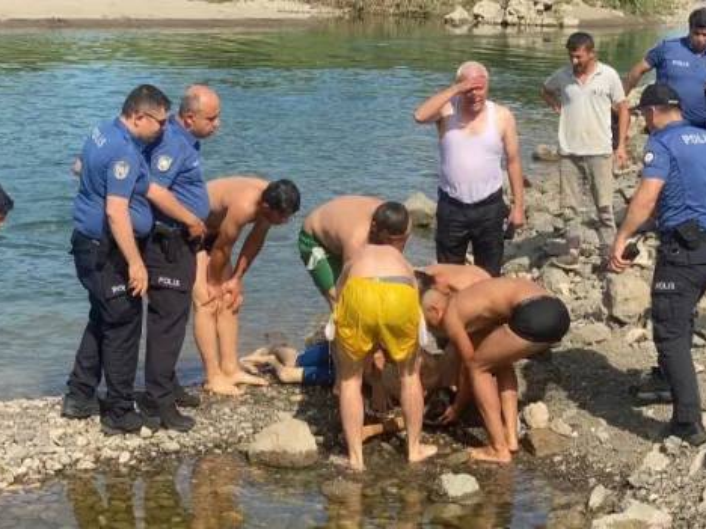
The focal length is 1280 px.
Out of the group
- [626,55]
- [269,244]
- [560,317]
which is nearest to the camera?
[560,317]

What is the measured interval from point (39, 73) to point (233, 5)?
720 inches

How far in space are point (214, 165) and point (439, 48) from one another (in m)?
19.1

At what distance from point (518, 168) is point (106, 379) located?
3243 millimetres

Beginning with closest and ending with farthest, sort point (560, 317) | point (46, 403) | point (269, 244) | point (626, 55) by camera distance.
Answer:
point (560, 317)
point (46, 403)
point (269, 244)
point (626, 55)

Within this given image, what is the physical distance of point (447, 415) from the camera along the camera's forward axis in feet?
26.2

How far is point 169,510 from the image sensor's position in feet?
23.0

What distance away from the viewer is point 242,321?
11038 millimetres

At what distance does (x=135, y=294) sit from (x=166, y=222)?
0.48 meters

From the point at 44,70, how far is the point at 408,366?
22.5 meters

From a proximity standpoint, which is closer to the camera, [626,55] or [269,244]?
[269,244]

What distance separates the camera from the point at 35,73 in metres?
27.7

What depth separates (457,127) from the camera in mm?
8919

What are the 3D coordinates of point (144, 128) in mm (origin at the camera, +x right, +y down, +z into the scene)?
(-1174, -765, 7310)

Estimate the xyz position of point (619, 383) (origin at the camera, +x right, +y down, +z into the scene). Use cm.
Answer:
(177, 79, 848)

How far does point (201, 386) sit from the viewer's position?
8773 mm

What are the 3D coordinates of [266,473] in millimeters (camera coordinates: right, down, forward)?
(-499, 1209, 7445)

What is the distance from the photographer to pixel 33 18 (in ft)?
128

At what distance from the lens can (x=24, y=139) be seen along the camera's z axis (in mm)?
19614

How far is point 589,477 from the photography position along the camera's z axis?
7.36 m

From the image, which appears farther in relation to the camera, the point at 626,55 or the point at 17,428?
the point at 626,55

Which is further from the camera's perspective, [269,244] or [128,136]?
[269,244]

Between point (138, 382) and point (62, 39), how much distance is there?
27.4 metres
